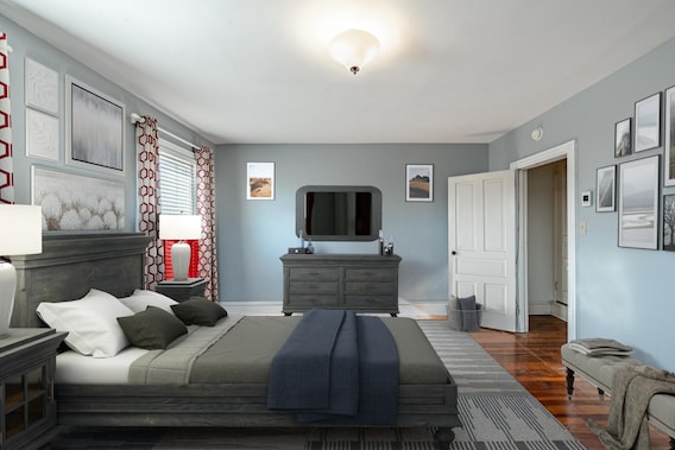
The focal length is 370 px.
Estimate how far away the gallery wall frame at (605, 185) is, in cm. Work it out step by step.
Endpoints: (607, 166), (605, 212)
Physical size ≈ 38.4 cm
Size in the image = √((607 - 605)² + (212 - 166)²) = 46 px
Distance from the camera = focal length · physical size / size in the image = 370 · 38.4 / 46 = 308.9 cm
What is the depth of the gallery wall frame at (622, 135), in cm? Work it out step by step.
Endpoints: (623, 119), (622, 156)
Physical size ≈ 28.8 cm
Size in the image = √((623 - 622)² + (156 - 119)²) = 37 px
Distance from the camera = focal length · physical size / size in the image = 370 · 28.8 / 37 = 288.0 cm
